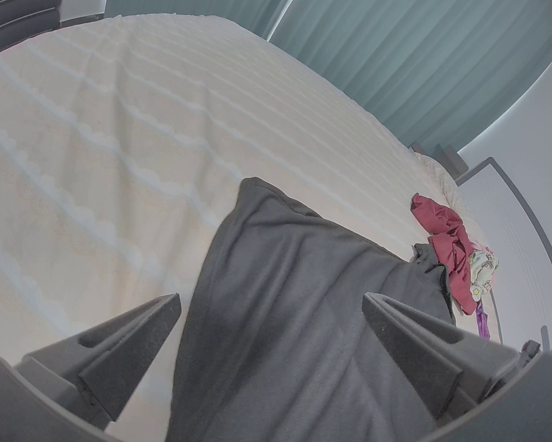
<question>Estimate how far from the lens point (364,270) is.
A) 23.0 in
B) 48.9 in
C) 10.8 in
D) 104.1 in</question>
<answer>C) 10.8 in</answer>
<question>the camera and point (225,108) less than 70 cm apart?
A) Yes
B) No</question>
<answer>A) Yes</answer>
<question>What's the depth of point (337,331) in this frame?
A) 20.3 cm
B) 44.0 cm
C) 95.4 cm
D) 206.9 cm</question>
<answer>A) 20.3 cm</answer>
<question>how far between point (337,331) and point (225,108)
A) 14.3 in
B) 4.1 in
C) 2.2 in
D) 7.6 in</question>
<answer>A) 14.3 in</answer>
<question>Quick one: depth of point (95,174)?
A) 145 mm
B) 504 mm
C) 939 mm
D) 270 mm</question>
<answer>A) 145 mm</answer>
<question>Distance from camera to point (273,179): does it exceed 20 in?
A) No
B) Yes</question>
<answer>A) No</answer>
